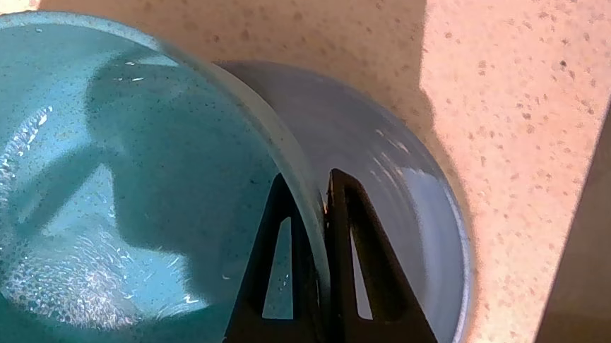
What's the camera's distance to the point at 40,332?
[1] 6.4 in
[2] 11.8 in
1
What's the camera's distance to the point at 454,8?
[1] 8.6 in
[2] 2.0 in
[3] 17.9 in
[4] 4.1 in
1
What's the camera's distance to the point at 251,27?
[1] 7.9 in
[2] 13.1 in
1
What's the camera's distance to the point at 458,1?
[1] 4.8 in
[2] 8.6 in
2
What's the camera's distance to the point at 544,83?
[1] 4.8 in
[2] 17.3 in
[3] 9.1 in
3
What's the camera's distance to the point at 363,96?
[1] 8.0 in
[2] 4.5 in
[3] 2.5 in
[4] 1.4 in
1
